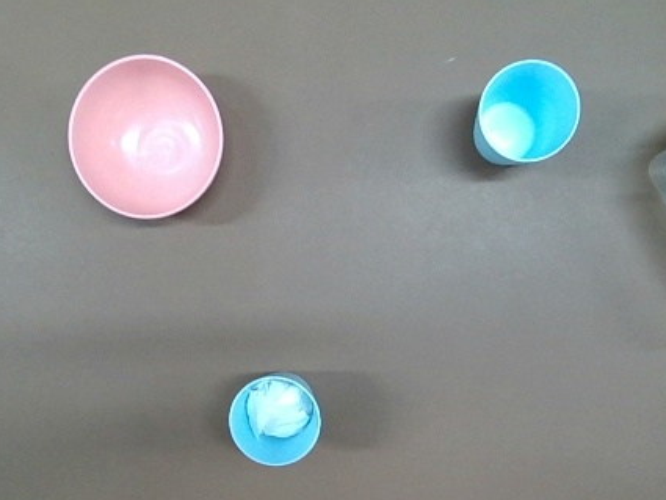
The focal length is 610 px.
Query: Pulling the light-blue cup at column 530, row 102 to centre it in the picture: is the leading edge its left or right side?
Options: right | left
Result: left
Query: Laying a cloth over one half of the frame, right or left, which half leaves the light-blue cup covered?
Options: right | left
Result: right
